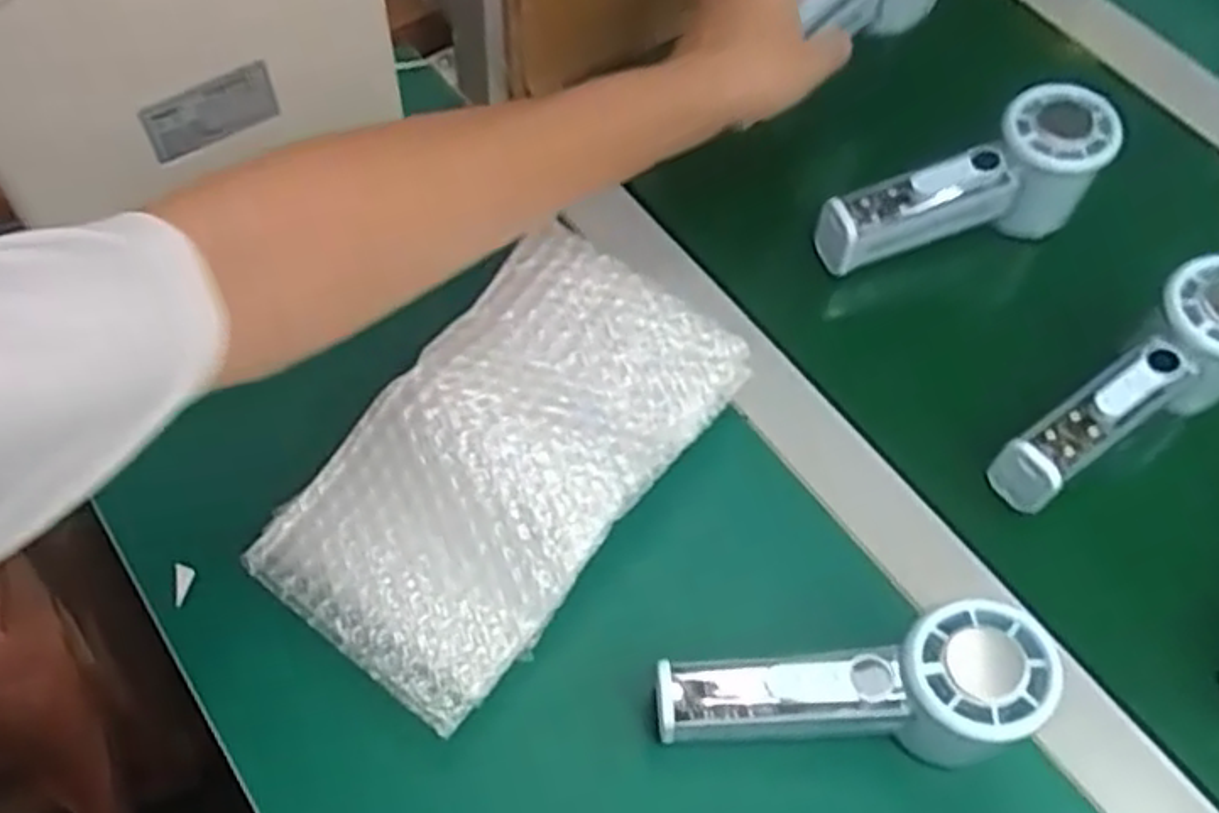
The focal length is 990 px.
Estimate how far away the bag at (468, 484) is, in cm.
45.0
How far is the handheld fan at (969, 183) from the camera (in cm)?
52.8
